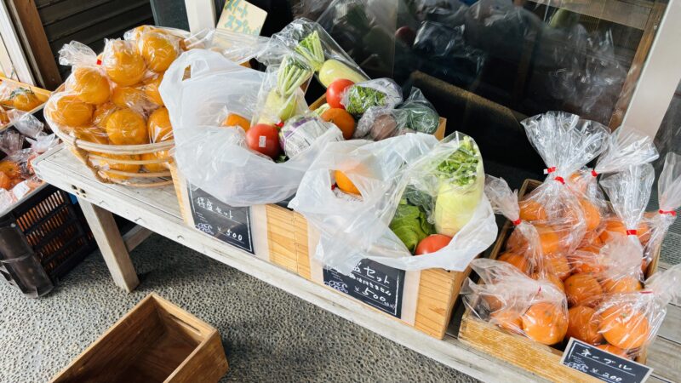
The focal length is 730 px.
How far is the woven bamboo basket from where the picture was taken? 4.9 feet
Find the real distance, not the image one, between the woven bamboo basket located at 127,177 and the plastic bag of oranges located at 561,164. 2.8 feet
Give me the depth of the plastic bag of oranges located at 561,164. 4.1 feet
